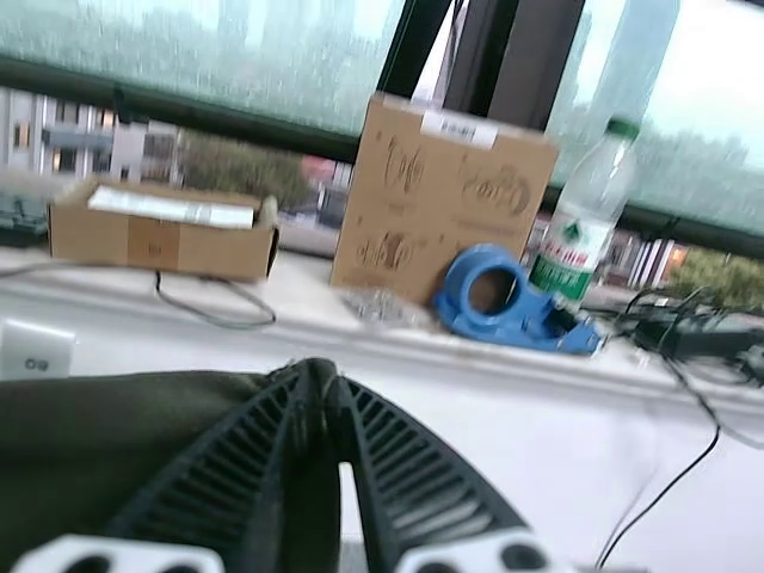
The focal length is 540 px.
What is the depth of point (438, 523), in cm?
8.3
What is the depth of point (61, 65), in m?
0.835
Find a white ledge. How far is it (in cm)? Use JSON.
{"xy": [300, 315], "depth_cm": 48.0}
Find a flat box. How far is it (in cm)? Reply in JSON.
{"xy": [161, 228], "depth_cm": 46.0}
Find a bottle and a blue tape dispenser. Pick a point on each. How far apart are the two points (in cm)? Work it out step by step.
Bottle: at (585, 228), depth: about 53.7 cm
Blue tape dispenser: at (501, 300), depth: about 55.6 cm
Offset across the image: about 10.7 cm
Depth offset = 55.6 - 53.7 = 1.9 cm
Distance = sqrt(offset across the image^2 + depth offset^2) = sqrt(10.7^2 + 1.9^2) = 10.9 cm
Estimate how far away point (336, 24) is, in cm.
84.8
